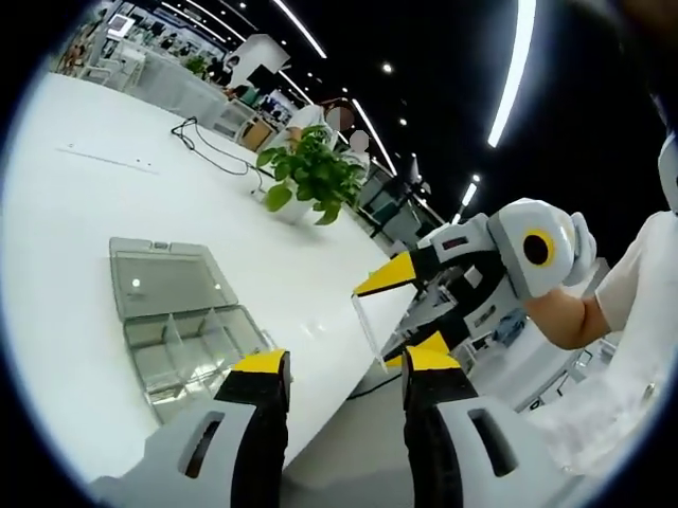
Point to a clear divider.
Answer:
[369, 323]

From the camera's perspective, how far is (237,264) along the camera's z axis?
0.376 meters

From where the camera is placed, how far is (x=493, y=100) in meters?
1.869

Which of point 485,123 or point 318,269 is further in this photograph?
point 485,123

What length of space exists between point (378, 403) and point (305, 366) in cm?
13.2

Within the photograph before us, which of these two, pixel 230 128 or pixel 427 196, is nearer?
pixel 230 128

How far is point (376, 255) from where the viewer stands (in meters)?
1.496

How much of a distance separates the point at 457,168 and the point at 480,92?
211.7 cm

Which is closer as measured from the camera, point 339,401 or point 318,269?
point 339,401

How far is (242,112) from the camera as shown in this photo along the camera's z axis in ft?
7.472

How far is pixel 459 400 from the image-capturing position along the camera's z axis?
5.8cm

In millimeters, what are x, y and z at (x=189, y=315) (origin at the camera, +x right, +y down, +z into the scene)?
(-164, 67, 188)

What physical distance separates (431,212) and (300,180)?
5409mm

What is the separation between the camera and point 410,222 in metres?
5.238

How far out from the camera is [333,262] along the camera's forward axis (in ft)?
2.497

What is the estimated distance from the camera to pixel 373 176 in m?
4.827

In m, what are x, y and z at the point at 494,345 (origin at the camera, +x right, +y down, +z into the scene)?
(1.810, 1.118, 2.078)

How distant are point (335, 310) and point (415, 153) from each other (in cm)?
504.8
